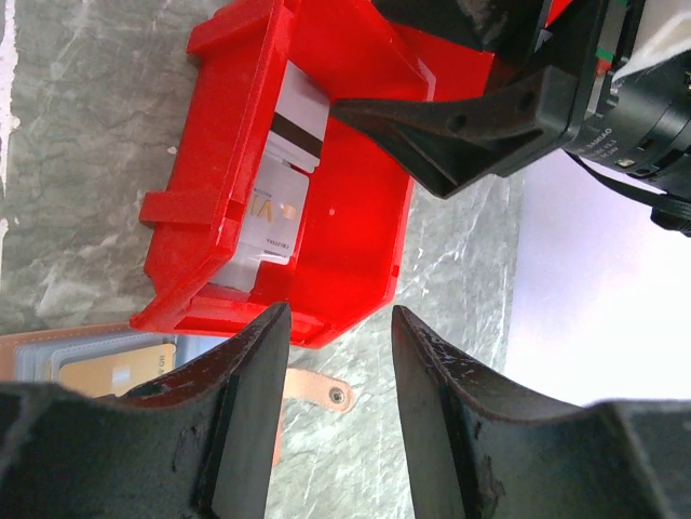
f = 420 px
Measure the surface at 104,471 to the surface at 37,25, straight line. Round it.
0.21 m
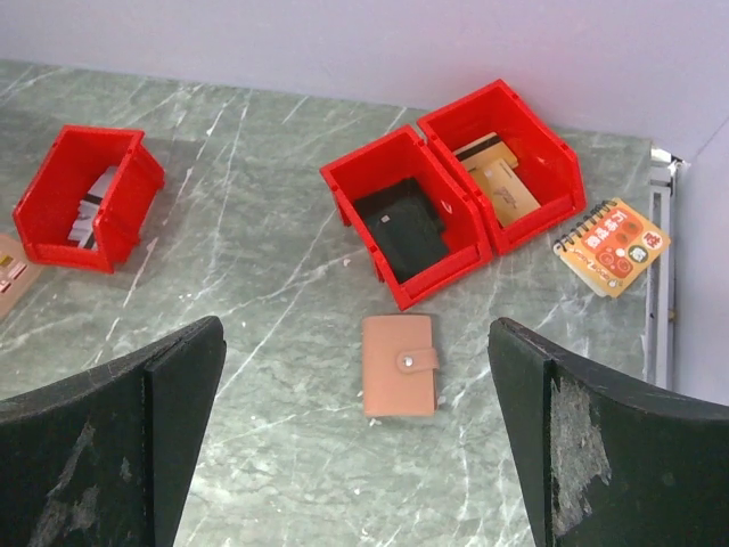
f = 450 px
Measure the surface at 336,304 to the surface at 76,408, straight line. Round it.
0.45 m
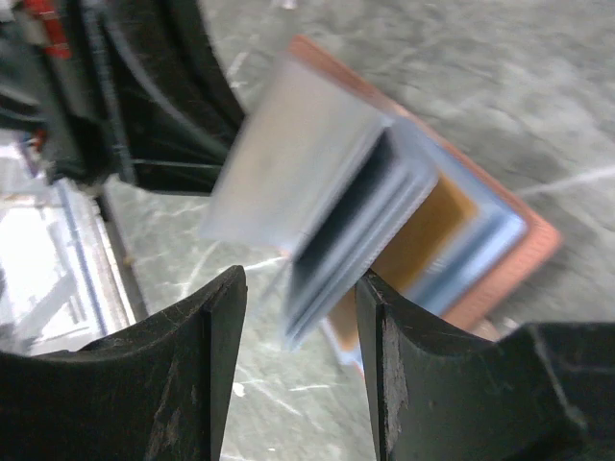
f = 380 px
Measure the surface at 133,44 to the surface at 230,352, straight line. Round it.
0.11 m
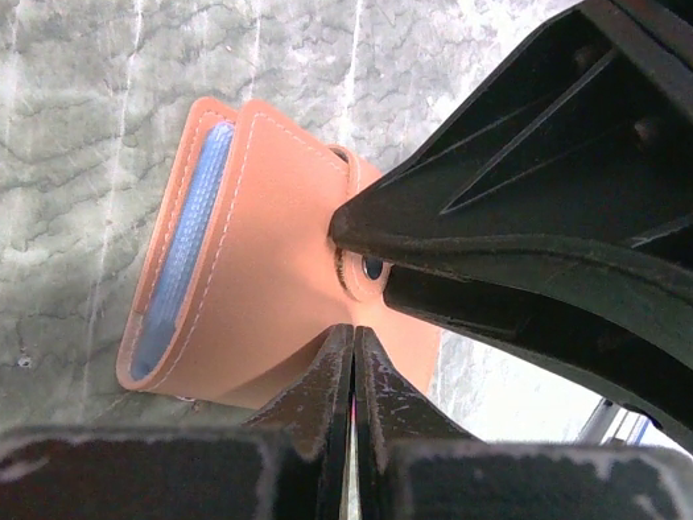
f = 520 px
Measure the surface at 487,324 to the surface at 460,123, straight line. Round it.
0.05 m
